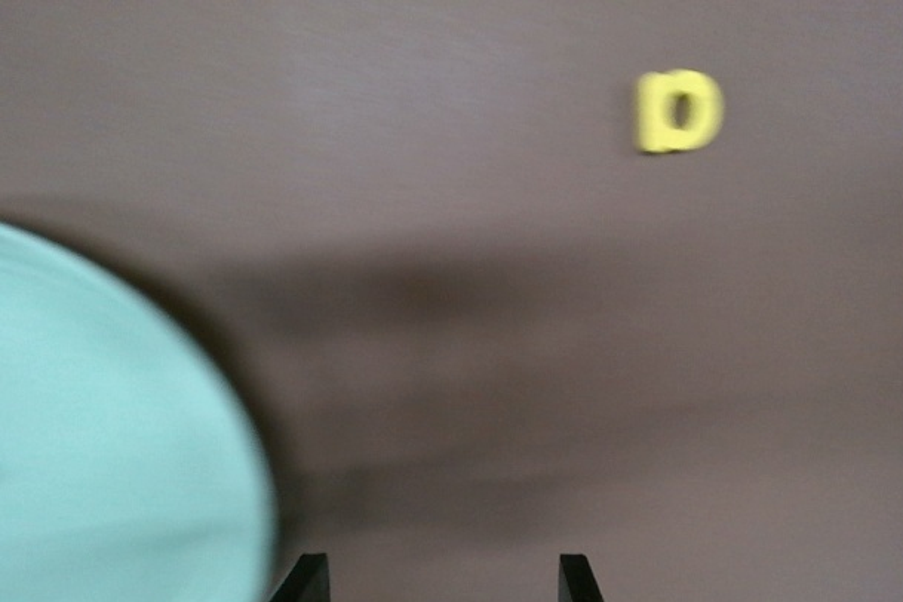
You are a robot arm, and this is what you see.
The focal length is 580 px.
how much further does the gripper need to advance to be level with the round pale mint-green plate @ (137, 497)
Round it. 4 cm
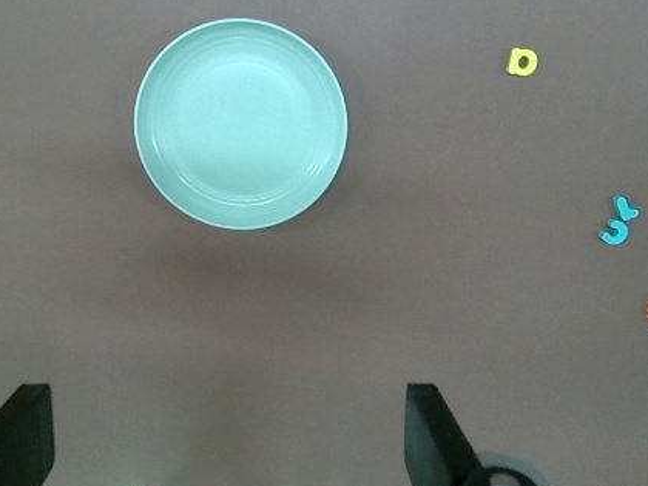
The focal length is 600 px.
how much further does the gripper need to advance to be level with the round pale mint-green plate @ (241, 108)
Round it. 41 cm
